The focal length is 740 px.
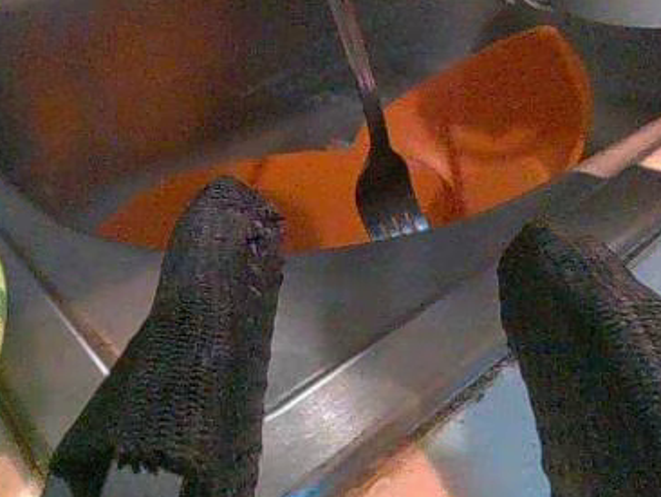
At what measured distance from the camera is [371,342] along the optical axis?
0.489 feet

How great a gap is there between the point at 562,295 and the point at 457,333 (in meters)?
0.066

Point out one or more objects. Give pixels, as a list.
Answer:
- fork (378, 152)

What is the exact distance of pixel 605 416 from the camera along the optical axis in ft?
0.233

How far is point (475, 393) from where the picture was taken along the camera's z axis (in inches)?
5.54

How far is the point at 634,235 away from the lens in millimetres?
170

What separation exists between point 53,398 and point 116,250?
0.169 feet

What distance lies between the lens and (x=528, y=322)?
0.307 feet

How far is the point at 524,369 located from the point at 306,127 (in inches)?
16.41

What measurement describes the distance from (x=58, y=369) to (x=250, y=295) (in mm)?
85

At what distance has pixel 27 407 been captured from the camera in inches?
5.72

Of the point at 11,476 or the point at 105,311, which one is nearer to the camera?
the point at 11,476

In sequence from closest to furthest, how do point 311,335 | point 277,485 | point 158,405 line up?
point 158,405, point 277,485, point 311,335

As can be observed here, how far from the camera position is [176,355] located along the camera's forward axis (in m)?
0.069

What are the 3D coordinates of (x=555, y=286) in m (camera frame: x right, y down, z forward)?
(0.026, 0.004, 0.086)

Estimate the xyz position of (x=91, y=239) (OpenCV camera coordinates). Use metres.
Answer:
(-0.063, -0.002, 0.193)

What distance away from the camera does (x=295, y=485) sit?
0.416 feet

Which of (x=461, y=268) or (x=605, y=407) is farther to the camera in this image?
(x=461, y=268)
